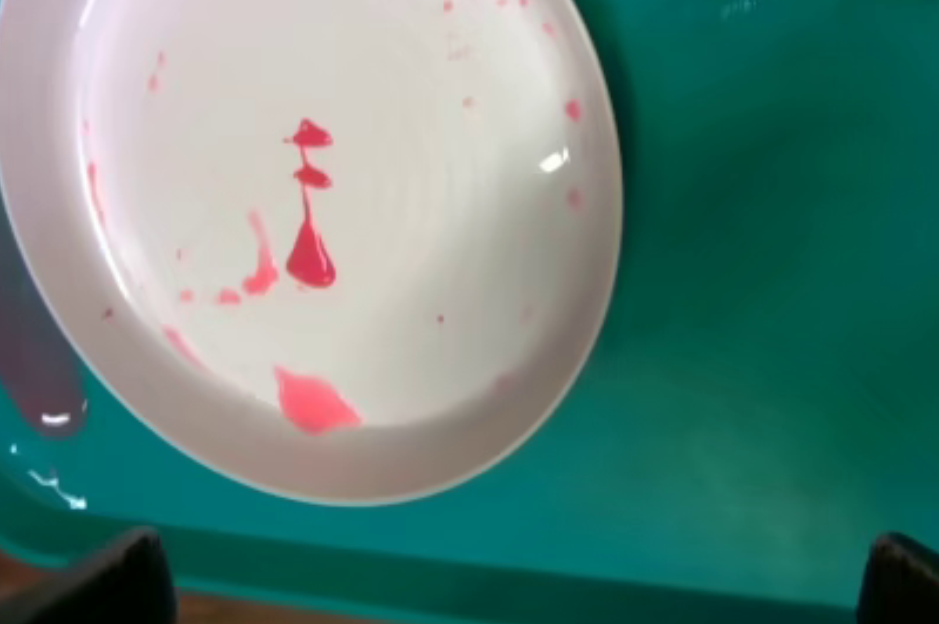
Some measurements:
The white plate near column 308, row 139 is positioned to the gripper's left.
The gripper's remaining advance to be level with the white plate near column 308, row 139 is 138 millimeters.
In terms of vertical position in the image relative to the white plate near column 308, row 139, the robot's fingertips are further down.
